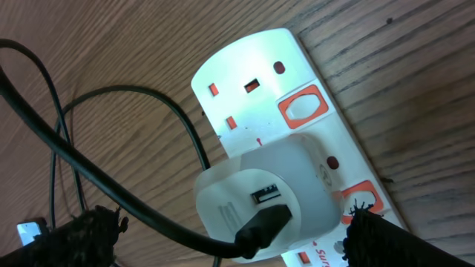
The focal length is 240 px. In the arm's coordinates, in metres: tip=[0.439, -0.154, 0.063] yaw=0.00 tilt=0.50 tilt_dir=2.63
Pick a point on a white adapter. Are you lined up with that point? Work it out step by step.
White adapter: pixel (260, 186)
Where the gripper would land: (234, 220)
Error right in the picture ≈ 0.006 m
Error up in the picture ≈ 0.011 m
Picture right, in the arm's axes = (cos(yaw), sin(yaw)) = (cos(0.00), sin(0.00)) = (1.000, 0.000)
Picture up, in the arm's axes = (-sin(yaw), cos(yaw)) = (0.000, 1.000)
Move = error right · picture right + error up · picture up = 0.006 · (1.000, 0.000) + 0.011 · (0.000, 1.000) = (0.006, 0.011) m
Goal = tip + move = (0.439, -0.154) + (0.006, 0.011) = (0.445, -0.143) m
Distance to move = √(0.006² + 0.011²) = 0.013 m
Lined up (within 0.02 m)? 0.013 < 0.02, so yes
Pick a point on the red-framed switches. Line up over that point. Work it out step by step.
Red-framed switches: pixel (303, 110)
Where the gripper would land: (234, 220)
Error right in the picture ≈ 0.016 m
Error up in the picture ≈ 0.040 m
Picture right, in the arm's axes = (cos(yaw), sin(yaw)) = (cos(0.00), sin(0.00)) = (1.000, 0.000)
Picture up, in the arm's axes = (-sin(yaw), cos(yaw)) = (0.000, 1.000)
Move = error right · picture right + error up · picture up = 0.016 · (1.000, 0.000) + 0.040 · (0.000, 1.000) = (0.016, 0.040) m
Goal = tip + move = (0.439, -0.154) + (0.016, 0.040) = (0.455, -0.114) m
Distance to move = √(0.016² + 0.040²) = 0.043 m
Lined up already (within 0.02 m)? 0.043 ≥ 0.02, so no
